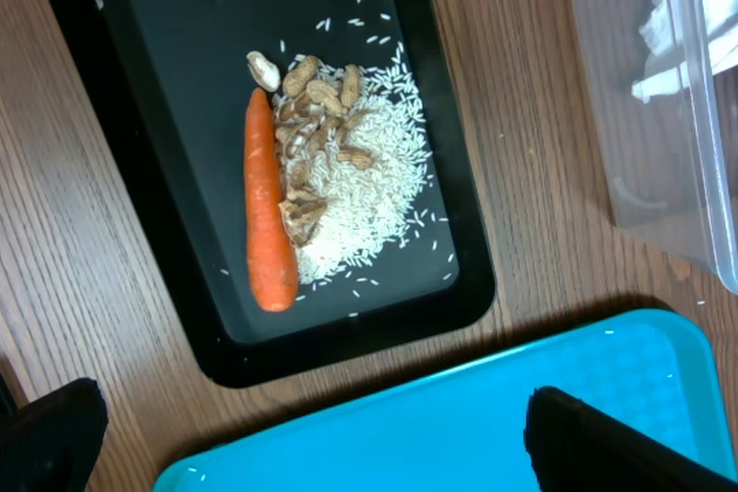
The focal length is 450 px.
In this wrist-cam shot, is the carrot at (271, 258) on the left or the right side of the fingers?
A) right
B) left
B

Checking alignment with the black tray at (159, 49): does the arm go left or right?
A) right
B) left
B

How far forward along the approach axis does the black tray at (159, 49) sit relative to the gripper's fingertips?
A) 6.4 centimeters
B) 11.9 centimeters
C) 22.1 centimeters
C

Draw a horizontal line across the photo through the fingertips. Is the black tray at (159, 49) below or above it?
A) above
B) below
A

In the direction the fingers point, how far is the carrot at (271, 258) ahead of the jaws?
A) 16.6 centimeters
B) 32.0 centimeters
A

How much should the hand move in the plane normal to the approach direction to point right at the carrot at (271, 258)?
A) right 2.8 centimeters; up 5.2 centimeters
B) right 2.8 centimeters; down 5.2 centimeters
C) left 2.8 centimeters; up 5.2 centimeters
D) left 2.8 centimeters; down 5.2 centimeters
D

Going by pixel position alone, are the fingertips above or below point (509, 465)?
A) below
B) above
B

